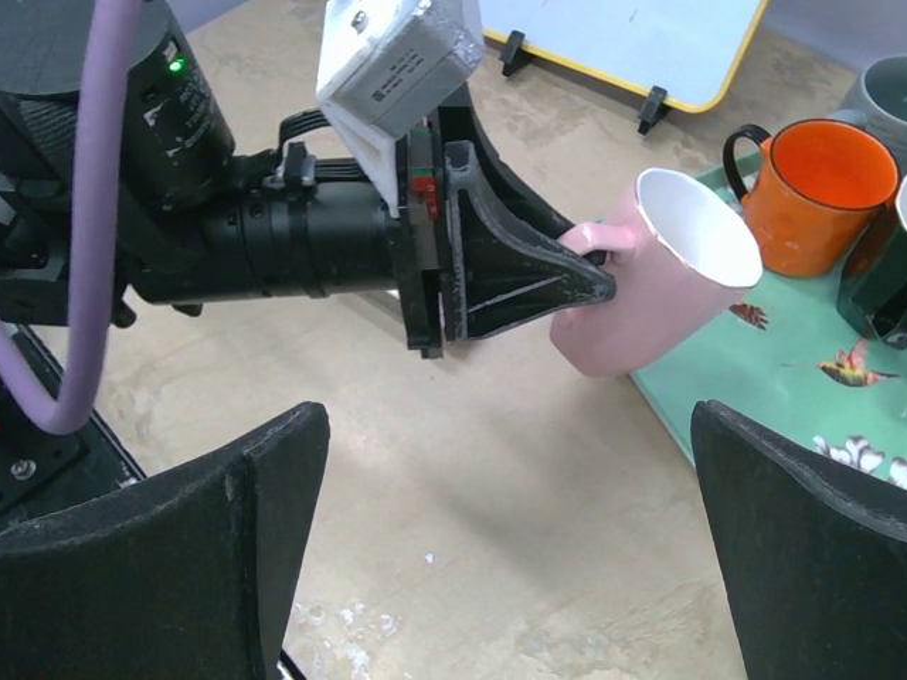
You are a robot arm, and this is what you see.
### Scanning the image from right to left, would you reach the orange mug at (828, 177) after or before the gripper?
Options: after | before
before

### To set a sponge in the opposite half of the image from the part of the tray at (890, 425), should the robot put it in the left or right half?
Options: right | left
left

